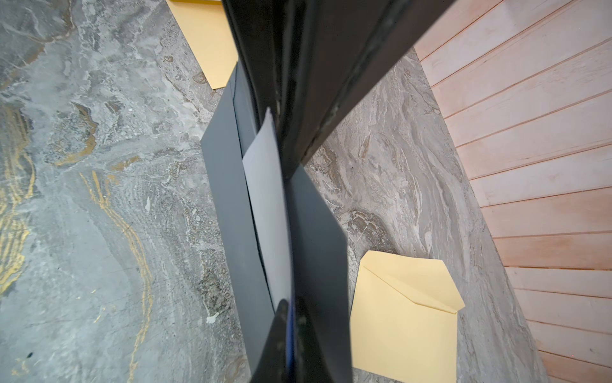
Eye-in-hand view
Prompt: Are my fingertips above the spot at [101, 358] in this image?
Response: yes

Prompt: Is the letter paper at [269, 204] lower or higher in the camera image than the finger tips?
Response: higher

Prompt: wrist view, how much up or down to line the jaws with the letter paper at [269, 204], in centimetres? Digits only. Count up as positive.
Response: 3.9

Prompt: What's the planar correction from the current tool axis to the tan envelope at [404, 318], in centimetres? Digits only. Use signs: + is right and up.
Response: (15.5, -20.0)

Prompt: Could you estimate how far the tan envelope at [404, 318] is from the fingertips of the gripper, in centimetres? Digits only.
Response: 28.6

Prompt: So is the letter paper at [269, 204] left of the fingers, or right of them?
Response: left

